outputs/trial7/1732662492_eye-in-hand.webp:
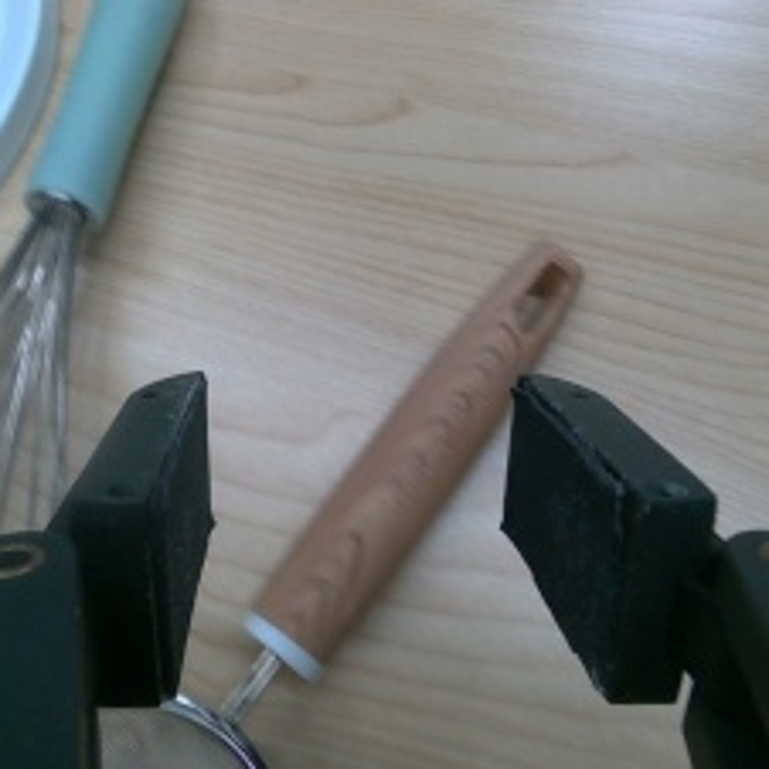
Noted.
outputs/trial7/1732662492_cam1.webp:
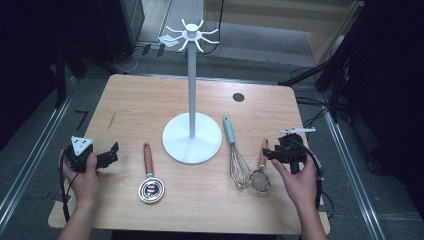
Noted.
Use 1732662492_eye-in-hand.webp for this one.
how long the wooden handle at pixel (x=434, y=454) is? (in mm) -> approx. 121 mm
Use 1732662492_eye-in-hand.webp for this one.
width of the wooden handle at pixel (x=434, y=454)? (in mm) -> approx. 23 mm
